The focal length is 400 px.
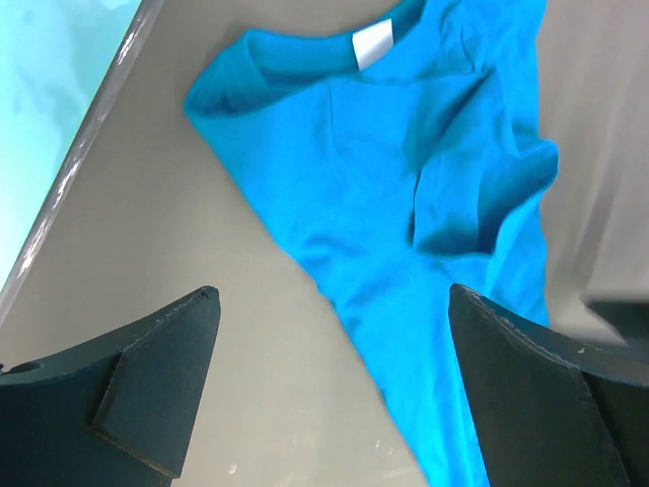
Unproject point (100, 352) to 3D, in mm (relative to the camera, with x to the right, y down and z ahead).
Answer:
(-50, 23, 85)

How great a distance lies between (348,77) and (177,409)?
19.6cm

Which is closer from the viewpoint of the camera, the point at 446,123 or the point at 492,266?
the point at 446,123

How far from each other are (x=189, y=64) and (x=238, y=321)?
6.32 inches

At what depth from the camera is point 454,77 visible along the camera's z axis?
10.23 inches

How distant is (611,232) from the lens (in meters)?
0.38

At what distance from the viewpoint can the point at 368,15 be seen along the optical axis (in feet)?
0.77

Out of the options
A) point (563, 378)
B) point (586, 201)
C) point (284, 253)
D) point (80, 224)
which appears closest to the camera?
point (563, 378)

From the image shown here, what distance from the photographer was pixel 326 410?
32.7 centimetres

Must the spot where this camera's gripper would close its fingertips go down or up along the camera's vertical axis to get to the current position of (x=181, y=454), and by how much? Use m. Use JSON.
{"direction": "down", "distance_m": 0.041}

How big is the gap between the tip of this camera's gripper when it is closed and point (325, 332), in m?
0.16

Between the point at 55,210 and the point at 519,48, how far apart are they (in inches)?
12.15

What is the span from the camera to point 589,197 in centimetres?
35.6

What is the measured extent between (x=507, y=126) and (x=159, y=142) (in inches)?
9.06

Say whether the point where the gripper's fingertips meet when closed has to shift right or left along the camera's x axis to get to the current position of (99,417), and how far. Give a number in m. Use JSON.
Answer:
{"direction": "left", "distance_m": 0.045}

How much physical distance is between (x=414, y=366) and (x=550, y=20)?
0.929ft

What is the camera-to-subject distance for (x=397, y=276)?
0.945 ft

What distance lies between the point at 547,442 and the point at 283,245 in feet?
0.63

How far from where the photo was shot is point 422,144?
261mm

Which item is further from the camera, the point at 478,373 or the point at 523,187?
the point at 523,187

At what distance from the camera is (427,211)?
11.06 inches

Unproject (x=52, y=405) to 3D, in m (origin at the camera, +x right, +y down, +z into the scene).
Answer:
(-0.044, 0.026, 0.062)

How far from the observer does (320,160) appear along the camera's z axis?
244 mm

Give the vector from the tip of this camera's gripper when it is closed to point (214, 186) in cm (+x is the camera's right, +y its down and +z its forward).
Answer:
(-6.9, -5.4, 8.6)

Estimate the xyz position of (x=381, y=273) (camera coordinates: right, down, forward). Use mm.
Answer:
(37, 21, 282)

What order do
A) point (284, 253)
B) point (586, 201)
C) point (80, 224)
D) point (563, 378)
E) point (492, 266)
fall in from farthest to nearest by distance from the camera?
point (586, 201)
point (492, 266)
point (284, 253)
point (80, 224)
point (563, 378)

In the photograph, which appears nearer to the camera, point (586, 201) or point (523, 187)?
point (523, 187)
